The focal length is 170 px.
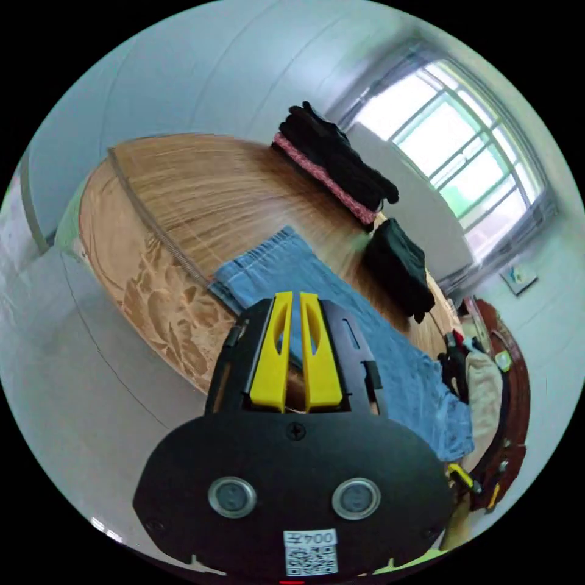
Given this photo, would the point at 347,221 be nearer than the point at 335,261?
No

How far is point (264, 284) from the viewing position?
0.306 metres

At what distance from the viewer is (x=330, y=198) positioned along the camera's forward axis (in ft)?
2.714

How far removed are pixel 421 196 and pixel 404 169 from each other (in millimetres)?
505

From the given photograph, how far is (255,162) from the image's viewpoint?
23.92 inches

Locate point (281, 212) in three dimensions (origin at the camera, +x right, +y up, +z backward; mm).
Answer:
(-38, 263, -489)

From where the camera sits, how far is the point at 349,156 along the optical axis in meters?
0.684

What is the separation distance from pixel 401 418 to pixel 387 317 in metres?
0.318

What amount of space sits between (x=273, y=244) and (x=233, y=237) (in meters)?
0.090

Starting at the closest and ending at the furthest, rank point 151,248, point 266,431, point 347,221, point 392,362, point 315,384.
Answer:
point 266,431 < point 315,384 < point 151,248 < point 392,362 < point 347,221

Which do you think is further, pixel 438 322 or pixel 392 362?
pixel 438 322

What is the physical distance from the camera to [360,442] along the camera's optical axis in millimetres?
42

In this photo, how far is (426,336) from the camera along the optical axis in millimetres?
675

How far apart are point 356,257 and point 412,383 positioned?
1.541ft

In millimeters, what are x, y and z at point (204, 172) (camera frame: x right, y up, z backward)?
(-276, 384, -401)

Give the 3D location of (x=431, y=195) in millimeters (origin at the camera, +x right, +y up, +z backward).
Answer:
(2150, 1602, -1886)

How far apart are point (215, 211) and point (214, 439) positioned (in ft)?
1.400

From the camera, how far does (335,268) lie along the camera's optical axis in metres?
0.483

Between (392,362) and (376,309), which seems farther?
(376,309)

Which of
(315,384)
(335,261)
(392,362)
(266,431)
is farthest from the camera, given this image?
(335,261)

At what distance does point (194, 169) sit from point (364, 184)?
788 mm

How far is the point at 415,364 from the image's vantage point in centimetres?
45.0

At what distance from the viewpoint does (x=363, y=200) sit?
2.629 ft
